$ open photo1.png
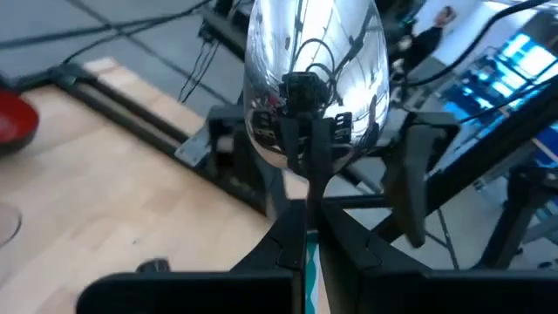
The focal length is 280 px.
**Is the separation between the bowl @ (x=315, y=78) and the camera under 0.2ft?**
nope

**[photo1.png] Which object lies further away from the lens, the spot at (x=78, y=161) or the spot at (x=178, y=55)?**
spot at (x=178, y=55)

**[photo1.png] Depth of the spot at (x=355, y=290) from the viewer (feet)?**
0.2

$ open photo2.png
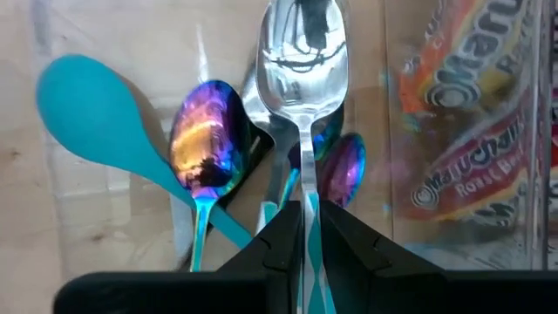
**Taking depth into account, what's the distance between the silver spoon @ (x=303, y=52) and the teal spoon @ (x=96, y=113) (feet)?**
0.3

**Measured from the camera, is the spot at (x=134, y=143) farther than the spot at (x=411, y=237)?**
nope

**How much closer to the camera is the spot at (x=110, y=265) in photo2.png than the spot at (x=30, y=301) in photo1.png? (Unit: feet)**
0.6

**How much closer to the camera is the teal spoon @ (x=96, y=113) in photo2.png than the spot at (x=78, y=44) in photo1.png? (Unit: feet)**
6.0

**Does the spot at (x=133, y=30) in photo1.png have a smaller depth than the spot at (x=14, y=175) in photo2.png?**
nope

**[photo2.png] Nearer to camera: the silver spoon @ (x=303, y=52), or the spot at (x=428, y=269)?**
spot at (x=428, y=269)

